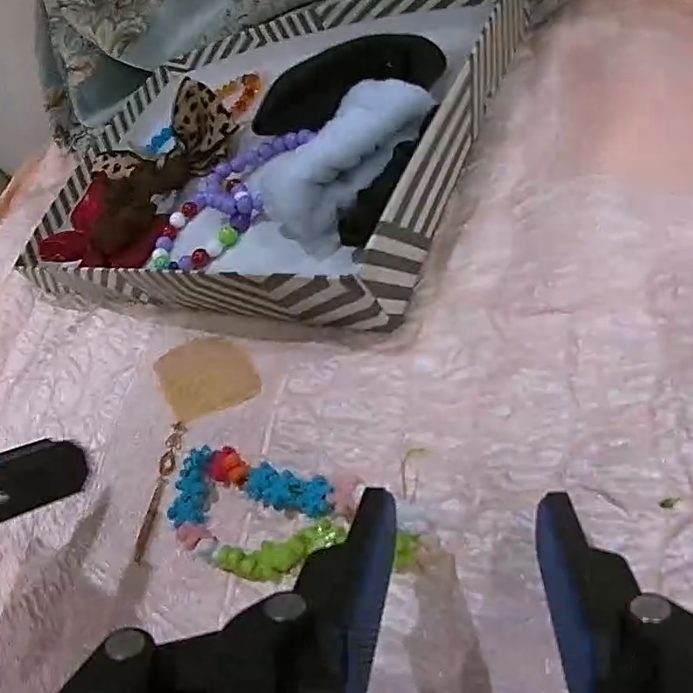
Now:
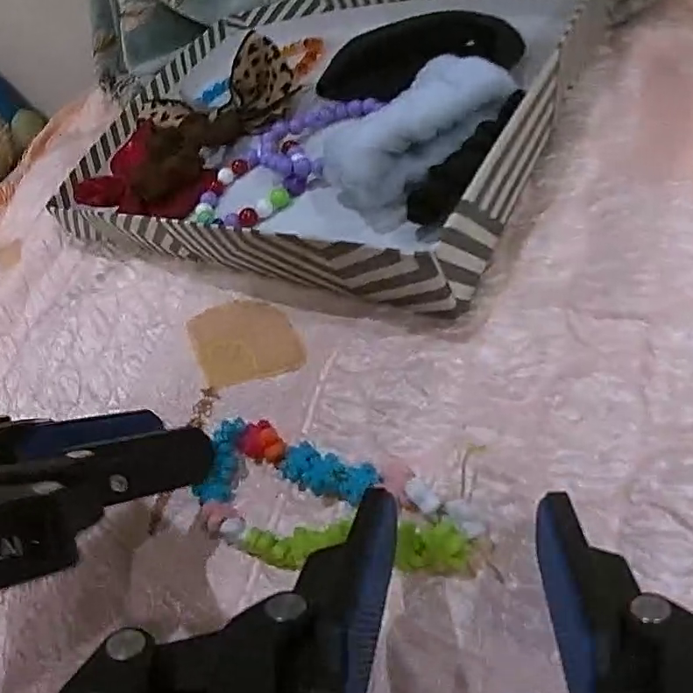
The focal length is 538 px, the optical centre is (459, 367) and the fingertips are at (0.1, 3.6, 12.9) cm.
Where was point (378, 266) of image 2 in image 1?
[312, 293]
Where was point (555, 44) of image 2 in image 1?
[467, 55]
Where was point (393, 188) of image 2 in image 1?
[326, 217]
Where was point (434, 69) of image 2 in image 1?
[355, 96]
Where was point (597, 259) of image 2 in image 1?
[522, 260]
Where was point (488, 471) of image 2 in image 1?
[429, 472]
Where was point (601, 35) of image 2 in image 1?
[520, 38]
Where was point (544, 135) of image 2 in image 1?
[464, 145]
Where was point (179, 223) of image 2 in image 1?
[135, 272]
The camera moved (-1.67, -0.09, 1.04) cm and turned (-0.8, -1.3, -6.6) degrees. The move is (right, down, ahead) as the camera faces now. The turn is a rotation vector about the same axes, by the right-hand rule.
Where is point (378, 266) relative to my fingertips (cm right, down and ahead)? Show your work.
Match in image 1: (312, 293)
Lens distortion: too large to triangulate
Depth by eye ≈ 16.6 cm
Right of the camera = (x - centre x) * depth / focal length = (378 - 459) * 16.6 / 538 = -2.5 cm
Down from the camera = (y - centre y) * depth / focal length = (266 - 367) * 16.6 / 538 = -3.1 cm
From the fingertips = (right, down, depth) - fingertips = (-2.5, -3.1, 16.6) - (0.1, 3.6, 12.9) = (-2.6, -6.7, 3.7) cm
Between the fingers? no
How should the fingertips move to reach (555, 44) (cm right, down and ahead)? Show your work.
Match in image 1: (467, 55)
Lens distortion: too large to triangulate
Depth by eye ≈ 25.0 cm
Right of the camera ≈ 5.1 cm
Down from the camera ≈ -17.5 cm
From the fingertips = (right, down, depth) - fingertips = (5.1, -17.5, 25.0) - (0.1, 3.6, 12.9) = (5.0, -21.1, 12.1) cm
Between the fingers? no
